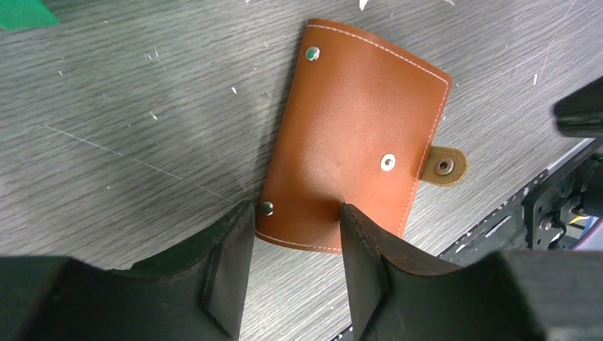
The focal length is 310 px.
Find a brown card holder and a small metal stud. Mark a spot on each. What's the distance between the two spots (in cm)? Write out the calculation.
Brown card holder: pixel (369, 92), depth ≈ 14.3 cm
Small metal stud: pixel (313, 52), depth ≈ 13.5 cm
Difference in the image plane ≈ 3.1 cm
Depth difference = 14.3 - 13.5 = 0.8 cm
Distance = √(difference in the image plane² + depth difference²) = √(3.1² + 0.8²) = 3.2 cm
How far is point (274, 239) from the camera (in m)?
0.145
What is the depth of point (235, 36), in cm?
12.9
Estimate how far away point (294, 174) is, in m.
0.140
